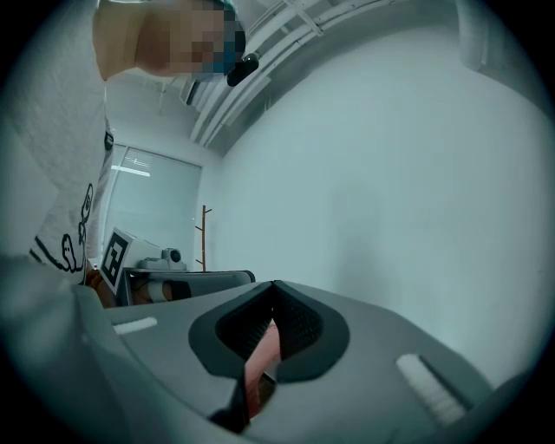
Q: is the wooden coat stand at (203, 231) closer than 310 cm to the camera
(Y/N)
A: Y
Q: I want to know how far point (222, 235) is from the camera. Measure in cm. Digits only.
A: 157.6
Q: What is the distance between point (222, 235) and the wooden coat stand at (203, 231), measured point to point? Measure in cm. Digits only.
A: 25.5
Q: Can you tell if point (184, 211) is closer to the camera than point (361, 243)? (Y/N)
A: N
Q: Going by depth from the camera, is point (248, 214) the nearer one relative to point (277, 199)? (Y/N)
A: N
